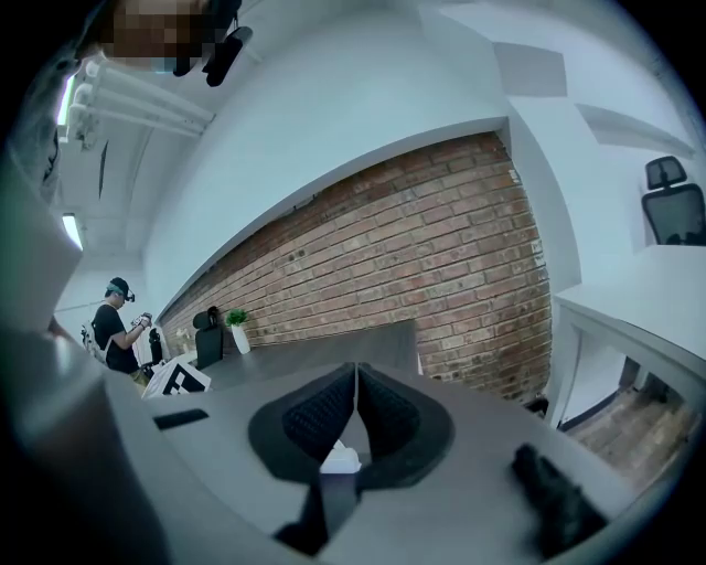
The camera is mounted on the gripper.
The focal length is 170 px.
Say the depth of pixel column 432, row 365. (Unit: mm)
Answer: Roughly 680mm.
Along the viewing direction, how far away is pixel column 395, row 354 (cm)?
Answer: Close to 45.0cm.
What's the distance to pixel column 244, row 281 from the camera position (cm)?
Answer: It's about 101.0cm away.
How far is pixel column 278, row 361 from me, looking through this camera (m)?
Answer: Pixel column 278, row 361 sits about 0.653m away.
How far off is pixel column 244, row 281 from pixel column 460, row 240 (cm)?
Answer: roughly 125.7cm
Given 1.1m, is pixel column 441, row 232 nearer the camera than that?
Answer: Yes.
